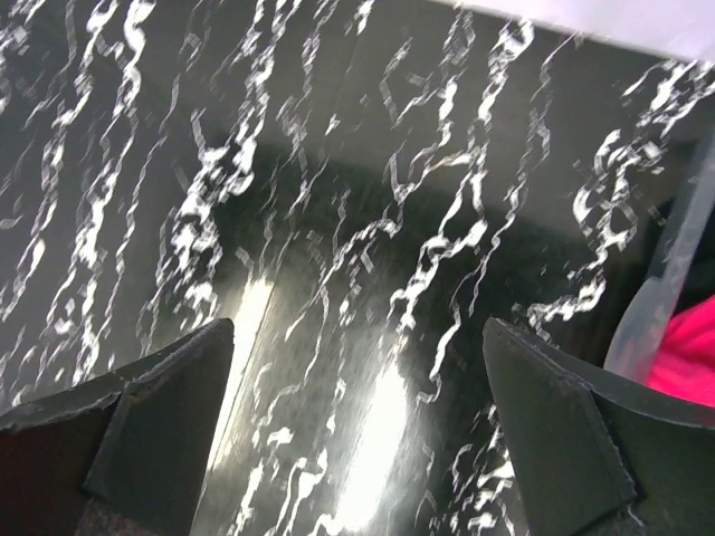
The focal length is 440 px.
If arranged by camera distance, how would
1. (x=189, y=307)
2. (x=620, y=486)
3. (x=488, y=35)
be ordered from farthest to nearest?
(x=189, y=307)
(x=488, y=35)
(x=620, y=486)

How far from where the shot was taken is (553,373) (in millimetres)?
97

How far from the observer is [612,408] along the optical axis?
2.98 inches

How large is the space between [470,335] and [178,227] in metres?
0.287

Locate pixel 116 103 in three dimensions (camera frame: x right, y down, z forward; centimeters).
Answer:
(-24.0, -16.6, 42.3)

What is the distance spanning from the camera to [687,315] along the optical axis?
280 mm

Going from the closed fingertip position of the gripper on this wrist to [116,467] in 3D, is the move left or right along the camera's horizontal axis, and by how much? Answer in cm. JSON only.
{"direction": "left", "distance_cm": 4.4}

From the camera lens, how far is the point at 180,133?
413 mm

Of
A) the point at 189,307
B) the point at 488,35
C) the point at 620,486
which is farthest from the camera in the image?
the point at 189,307

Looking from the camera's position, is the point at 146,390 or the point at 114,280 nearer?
the point at 146,390

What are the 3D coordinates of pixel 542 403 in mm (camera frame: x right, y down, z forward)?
(43, 31, 103)

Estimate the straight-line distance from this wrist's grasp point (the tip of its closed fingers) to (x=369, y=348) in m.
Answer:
0.242

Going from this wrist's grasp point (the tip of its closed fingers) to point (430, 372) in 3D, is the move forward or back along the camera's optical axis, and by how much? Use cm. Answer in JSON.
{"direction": "forward", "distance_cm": 22.9}

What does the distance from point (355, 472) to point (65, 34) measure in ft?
1.672

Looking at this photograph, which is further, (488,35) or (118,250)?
(118,250)

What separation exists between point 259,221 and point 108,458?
33.7 centimetres

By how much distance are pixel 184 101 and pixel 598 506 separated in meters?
0.446

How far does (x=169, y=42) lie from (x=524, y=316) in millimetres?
415

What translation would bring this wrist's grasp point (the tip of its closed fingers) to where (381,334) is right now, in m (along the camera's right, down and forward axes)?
(0.019, 0.035, 0.236)

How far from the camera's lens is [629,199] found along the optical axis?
35.6cm

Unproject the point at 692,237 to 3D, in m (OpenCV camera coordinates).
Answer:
(0.205, -0.022, 0.269)

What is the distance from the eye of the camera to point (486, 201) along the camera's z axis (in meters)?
0.372

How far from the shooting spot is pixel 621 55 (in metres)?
0.357

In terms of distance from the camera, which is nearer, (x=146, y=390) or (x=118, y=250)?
(x=146, y=390)

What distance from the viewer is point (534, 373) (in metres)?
0.107

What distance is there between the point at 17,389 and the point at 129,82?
32.8cm

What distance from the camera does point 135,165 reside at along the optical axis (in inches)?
16.54
